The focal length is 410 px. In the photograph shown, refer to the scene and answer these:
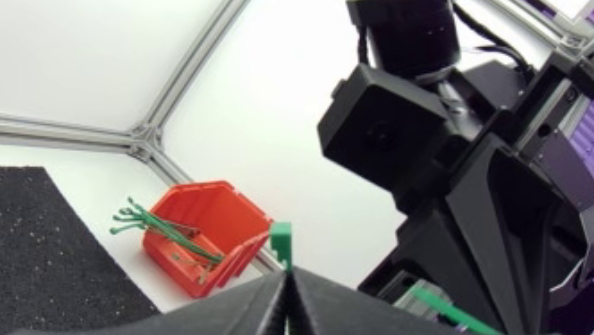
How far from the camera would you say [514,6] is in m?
0.706

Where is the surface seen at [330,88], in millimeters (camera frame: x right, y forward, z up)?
(71, 851, 167)

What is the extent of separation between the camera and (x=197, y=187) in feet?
2.230

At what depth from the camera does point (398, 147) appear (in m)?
0.184

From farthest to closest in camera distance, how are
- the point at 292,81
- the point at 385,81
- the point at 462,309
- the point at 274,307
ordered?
1. the point at 292,81
2. the point at 385,81
3. the point at 462,309
4. the point at 274,307

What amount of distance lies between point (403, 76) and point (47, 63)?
2.104 ft

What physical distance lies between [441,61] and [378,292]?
138 mm

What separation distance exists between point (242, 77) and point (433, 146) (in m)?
0.780

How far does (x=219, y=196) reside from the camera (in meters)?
0.774

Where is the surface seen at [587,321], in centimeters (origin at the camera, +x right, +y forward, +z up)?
(133.4, 141.0, -70.0)

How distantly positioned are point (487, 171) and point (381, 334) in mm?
109

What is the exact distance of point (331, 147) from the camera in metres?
0.184

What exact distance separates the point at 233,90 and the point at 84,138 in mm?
352

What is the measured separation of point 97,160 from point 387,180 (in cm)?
74.7

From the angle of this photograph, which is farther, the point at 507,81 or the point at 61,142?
the point at 61,142

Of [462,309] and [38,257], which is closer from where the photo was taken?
[462,309]

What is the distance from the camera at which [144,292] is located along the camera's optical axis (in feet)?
1.743

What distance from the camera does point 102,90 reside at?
77.0 cm

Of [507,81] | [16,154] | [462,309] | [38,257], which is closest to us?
[462,309]

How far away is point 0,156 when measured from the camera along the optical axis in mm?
538

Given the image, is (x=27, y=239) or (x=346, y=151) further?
(x=27, y=239)

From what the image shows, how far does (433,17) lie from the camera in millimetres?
210

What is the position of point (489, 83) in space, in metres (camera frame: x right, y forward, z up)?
(0.119, 0.228, 0.052)
